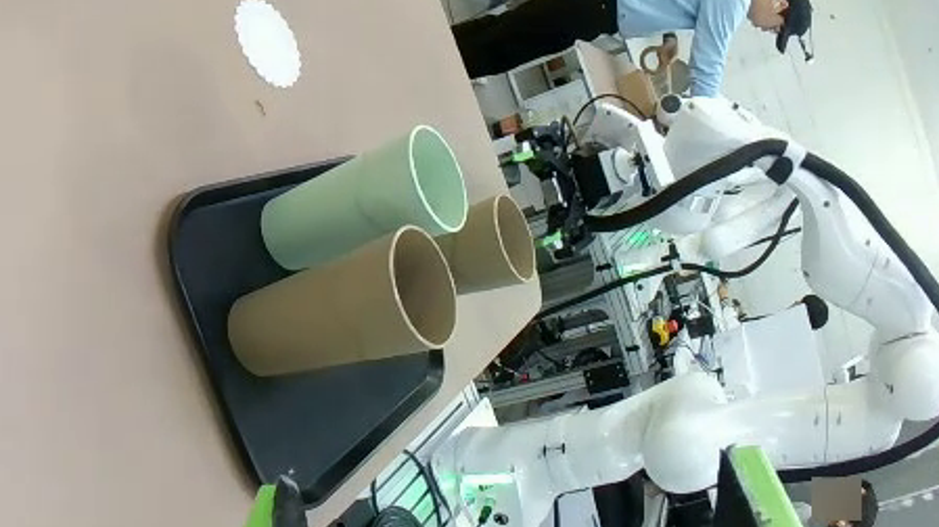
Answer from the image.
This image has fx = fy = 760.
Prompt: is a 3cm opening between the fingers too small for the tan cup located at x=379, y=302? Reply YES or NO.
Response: YES

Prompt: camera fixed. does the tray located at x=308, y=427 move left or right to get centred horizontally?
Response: right

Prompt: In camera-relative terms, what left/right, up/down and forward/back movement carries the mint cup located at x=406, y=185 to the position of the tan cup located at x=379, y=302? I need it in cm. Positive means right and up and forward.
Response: [-1.3, -8.2, -6.8]

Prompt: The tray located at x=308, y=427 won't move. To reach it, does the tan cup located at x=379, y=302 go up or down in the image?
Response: down

